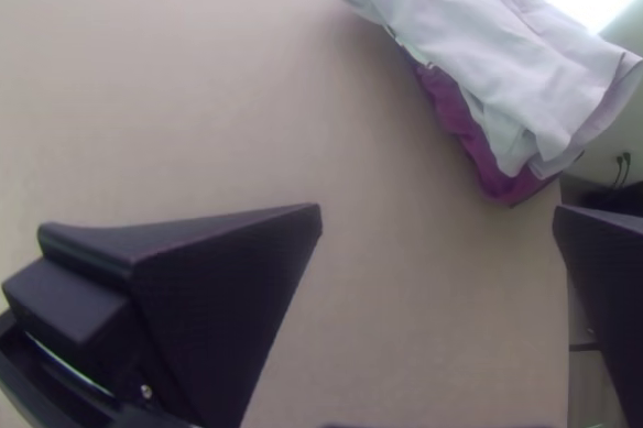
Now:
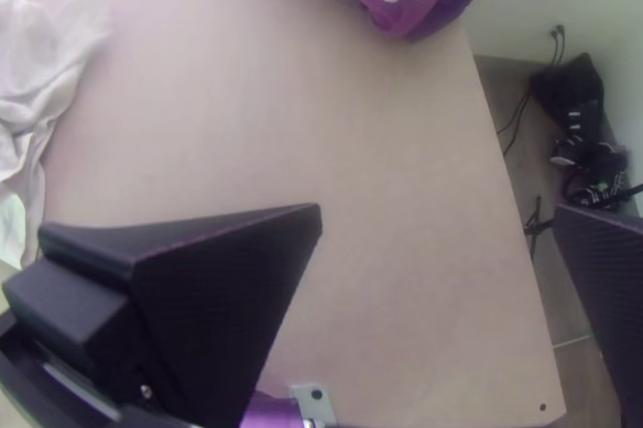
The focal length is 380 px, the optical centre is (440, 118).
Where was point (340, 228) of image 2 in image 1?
[405, 389]
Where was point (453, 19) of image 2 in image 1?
[553, 182]
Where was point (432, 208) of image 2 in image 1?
[494, 380]
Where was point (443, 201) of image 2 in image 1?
[505, 374]
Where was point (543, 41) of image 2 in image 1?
[608, 164]
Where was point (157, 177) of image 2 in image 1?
hidden
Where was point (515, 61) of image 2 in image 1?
[578, 178]
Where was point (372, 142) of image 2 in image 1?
[454, 310]
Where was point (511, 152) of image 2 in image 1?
hidden
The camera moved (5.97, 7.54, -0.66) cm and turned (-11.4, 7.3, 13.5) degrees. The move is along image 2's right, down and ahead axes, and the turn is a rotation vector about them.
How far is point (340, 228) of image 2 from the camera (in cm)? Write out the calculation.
Match in image 1: (405, 389)
Lens distortion: too large to triangulate
Estimated depth ≈ 26.6 cm
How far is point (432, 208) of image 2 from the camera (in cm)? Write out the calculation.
Match in image 1: (494, 380)
Lens distortion: too large to triangulate
Estimated depth ≈ 30.6 cm
